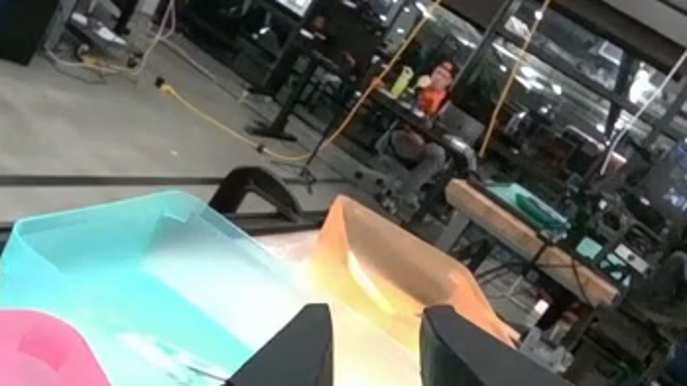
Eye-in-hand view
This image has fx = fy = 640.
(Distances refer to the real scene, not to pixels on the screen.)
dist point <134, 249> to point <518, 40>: 4.89 m.
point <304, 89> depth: 5.08 m.
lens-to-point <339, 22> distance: 4.38 m.
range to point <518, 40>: 4.96 m.
